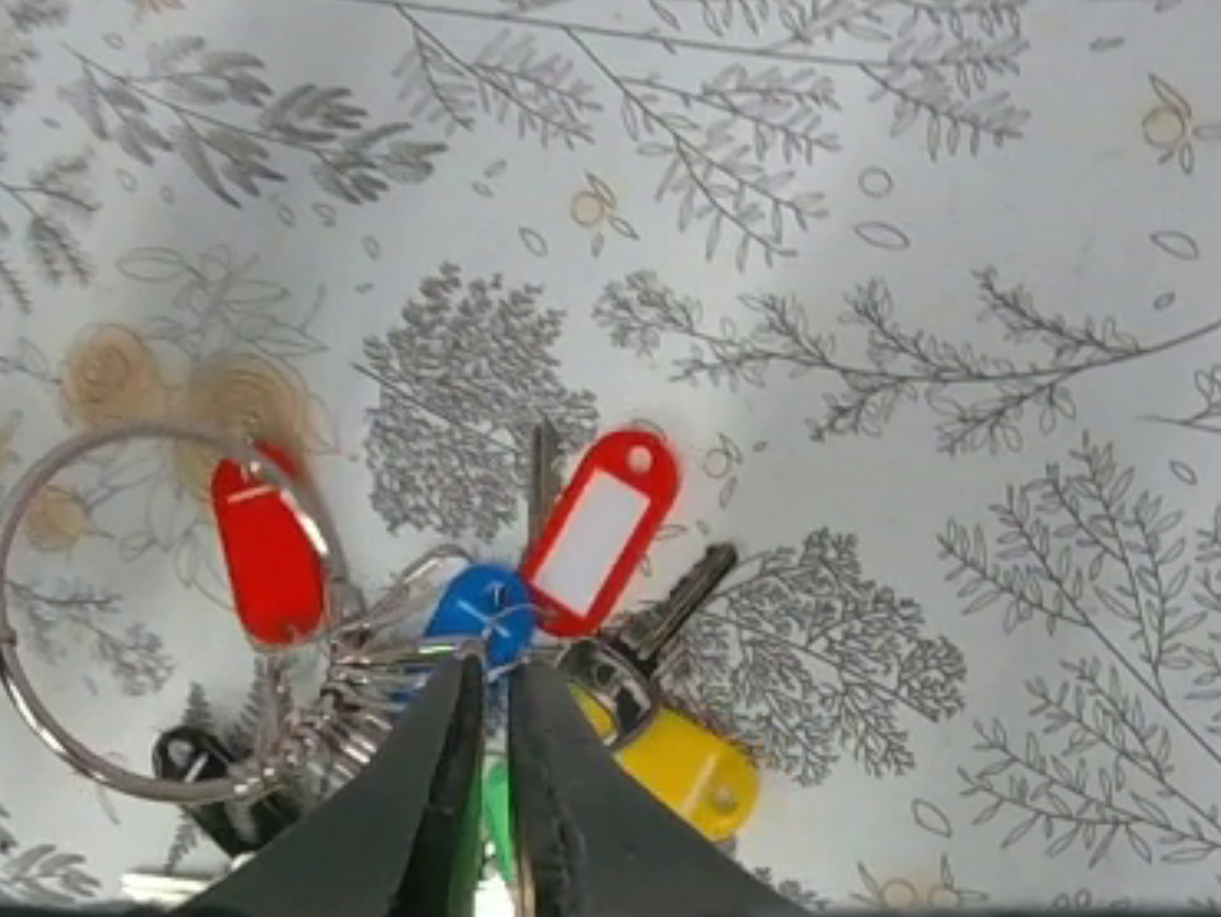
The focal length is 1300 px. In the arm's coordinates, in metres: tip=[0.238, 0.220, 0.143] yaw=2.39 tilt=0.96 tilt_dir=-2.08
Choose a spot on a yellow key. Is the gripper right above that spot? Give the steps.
Yellow key: pixel (678, 760)
Where the gripper would land: (716, 641)
Error right in the image ~ -0.008 m
Error up in the image ~ -0.025 m
Image right, in the arm's axes = (cos(yaw), sin(yaw)) = (cos(2.39), sin(2.39)) = (-0.731, 0.683)
Image up, in the arm's axes = (-sin(yaw), cos(yaw)) = (-0.683, -0.731)
Move = error right * image right + error up * image up = -0.008 * (-0.731, 0.683) + (-0.025) * (-0.683, -0.731) = (0.023, 0.013) m
Goal = tip + move = (0.238, 0.220) + (0.023, 0.013) = (0.261, 0.233) m
Distance to move = sqrt(0.023**2 + 0.013**2) = 0.026 m
Lined up (within 0.02 m)? 0.026 >= 0.02, so no
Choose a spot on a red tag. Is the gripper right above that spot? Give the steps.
Red tag: pixel (618, 493)
Where the gripper would land: (716, 641)
Error right in the image ~ -0.019 m
Error up in the image ~ 0.031 m
Image right, in the arm's axes = (cos(yaw), sin(yaw)) = (cos(2.39), sin(2.39)) = (-0.731, 0.683)
Image up, in the arm's axes = (-sin(yaw), cos(yaw)) = (-0.683, -0.731)
Move = error right * image right + error up * image up = -0.019 * (-0.731, 0.683) + 0.031 * (-0.683, -0.731) = (-0.007, -0.036) m
Goal = tip + move = (0.238, 0.220) + (-0.007, -0.036) = (0.231, 0.184) m
Distance to move = sqrt((-0.007)**2 + (-0.036)**2) = 0.037 m
Lined up (within 0.02 m)? 0.037 >= 0.02, so no
